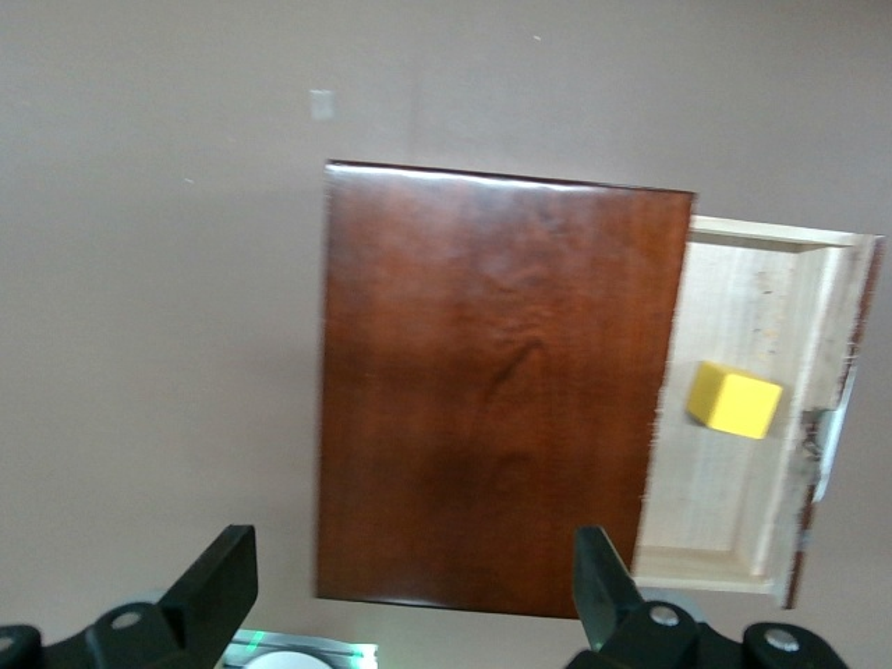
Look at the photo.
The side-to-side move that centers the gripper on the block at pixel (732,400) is 0.242 meters to the right.
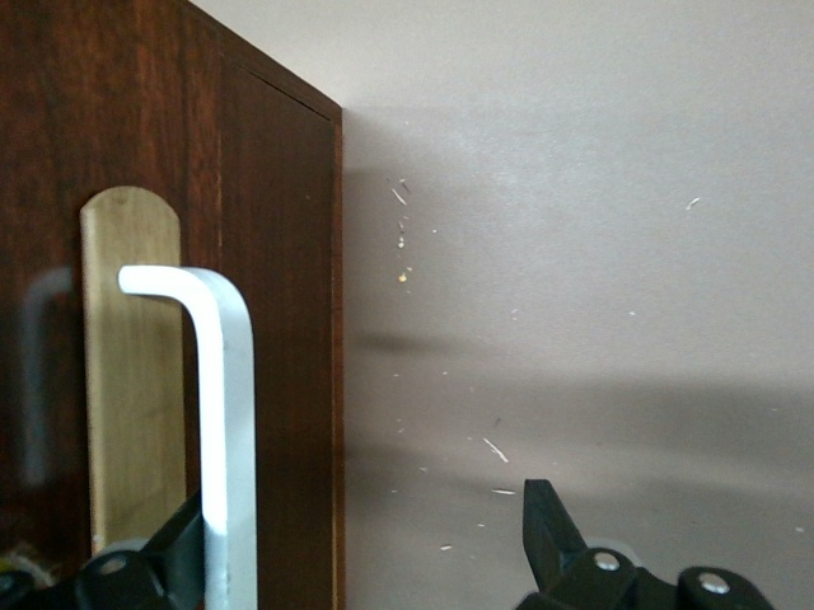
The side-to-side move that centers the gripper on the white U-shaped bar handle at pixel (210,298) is 0.041 meters to the left.
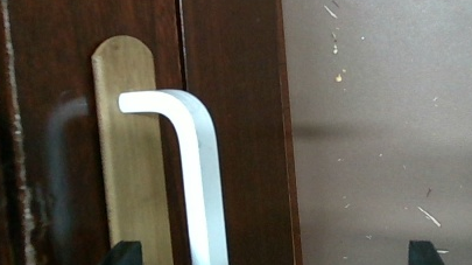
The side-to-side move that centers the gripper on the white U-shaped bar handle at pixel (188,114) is 0.028 meters to the left.
